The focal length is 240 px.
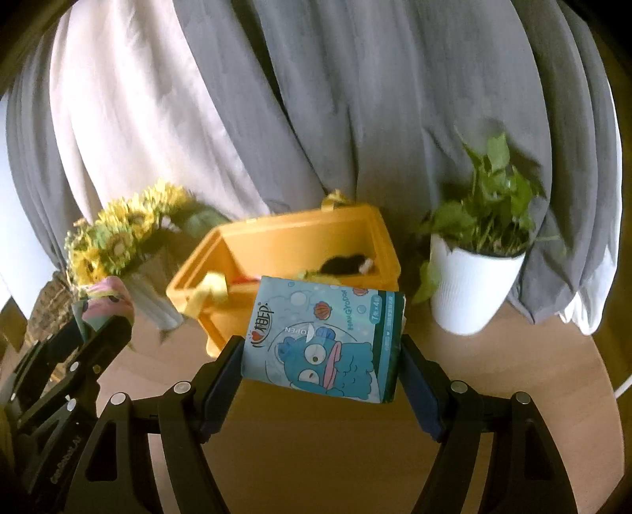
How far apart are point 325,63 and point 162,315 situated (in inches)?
20.02

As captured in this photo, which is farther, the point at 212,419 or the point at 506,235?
the point at 506,235

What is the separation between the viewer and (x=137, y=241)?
27.0 cm

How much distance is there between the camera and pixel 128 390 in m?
0.298

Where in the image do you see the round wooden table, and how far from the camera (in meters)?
(514, 376), 0.239 meters

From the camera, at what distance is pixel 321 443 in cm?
23.3

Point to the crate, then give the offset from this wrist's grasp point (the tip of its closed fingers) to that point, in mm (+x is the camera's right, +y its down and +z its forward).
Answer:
(277, 245), offset (-76, -83, 288)

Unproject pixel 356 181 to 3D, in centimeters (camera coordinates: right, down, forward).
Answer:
(6.0, -15.1, 38.2)

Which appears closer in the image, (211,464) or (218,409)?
(218,409)

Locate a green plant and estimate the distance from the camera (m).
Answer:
(474, 277), 0.241 m

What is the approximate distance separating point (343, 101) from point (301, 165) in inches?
4.79

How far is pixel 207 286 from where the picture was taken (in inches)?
10.04

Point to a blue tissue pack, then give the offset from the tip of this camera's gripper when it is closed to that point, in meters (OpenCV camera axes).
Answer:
(324,340), offset (0.001, -0.008, -0.030)

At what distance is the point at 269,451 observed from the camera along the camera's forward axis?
22.9 centimetres

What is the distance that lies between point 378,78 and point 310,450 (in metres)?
0.447

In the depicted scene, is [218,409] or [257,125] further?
[257,125]

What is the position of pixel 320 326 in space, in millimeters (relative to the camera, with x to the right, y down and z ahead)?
(0, 23, 101)

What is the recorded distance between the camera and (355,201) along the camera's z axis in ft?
1.283

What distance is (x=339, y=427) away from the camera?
24.8 cm

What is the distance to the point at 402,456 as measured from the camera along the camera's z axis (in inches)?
8.01

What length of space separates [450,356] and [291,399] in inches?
8.95
